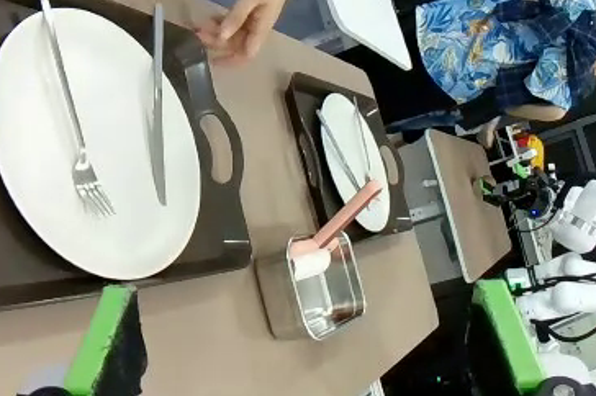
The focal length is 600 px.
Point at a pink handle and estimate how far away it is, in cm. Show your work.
Position in the image: (374, 189)
Endpoints: (316, 244), (379, 182)
Apparent span = √((379 - 316)² + (244 - 182)²) = 88 px
Physical span ≈ 10.8 cm
Distance from the camera = focal length · physical span / apparent span = 600 · 10.8 / 88 = 73.6 cm
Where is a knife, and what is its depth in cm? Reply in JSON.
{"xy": [159, 13], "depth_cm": 63.0}
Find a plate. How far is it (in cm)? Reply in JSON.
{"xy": [130, 246], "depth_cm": 50.4}
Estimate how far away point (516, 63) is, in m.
1.921
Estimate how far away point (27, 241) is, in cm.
42.8
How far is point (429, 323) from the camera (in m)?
1.154
